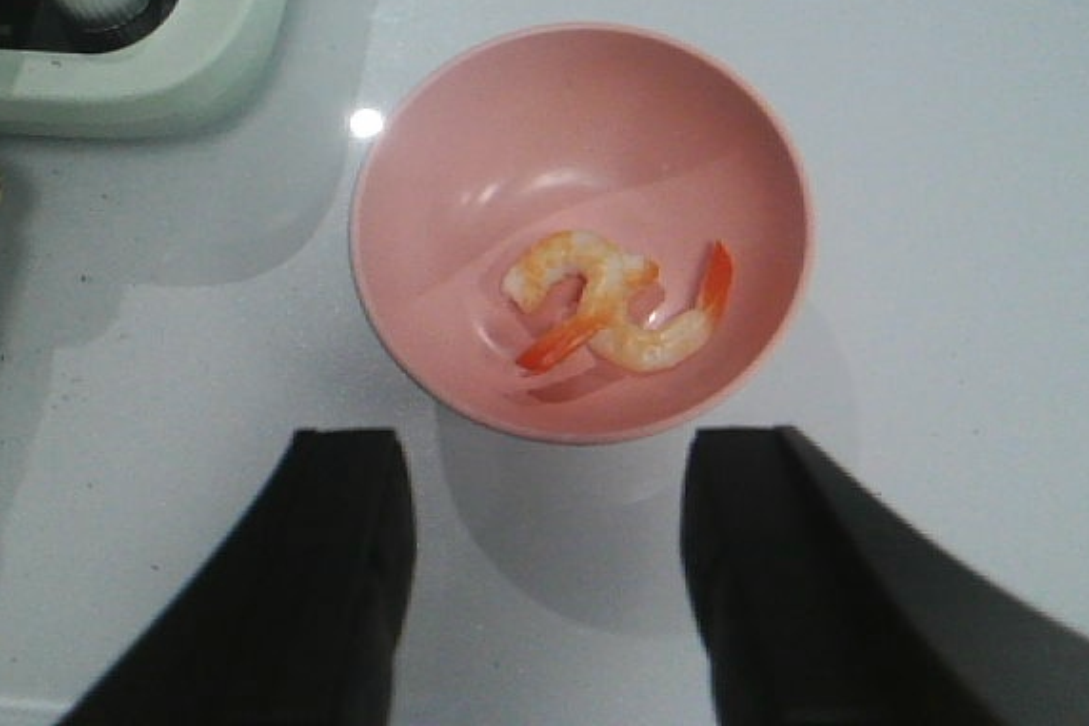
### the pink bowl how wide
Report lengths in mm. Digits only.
132

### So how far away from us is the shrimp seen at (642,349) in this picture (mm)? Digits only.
296

